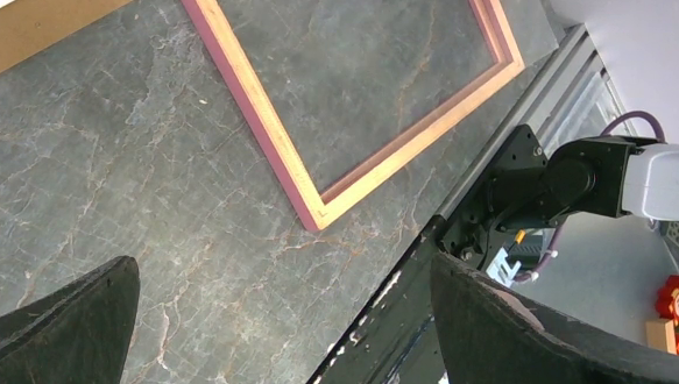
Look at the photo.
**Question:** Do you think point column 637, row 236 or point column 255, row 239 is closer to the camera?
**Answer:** Point column 255, row 239 is nearer the lens.

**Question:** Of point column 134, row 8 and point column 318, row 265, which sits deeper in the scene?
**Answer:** Point column 318, row 265 sits farther back.

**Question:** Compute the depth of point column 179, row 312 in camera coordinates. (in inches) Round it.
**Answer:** Around 14 inches.

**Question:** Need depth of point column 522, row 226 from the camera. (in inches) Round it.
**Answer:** I'd estimate 21 inches.

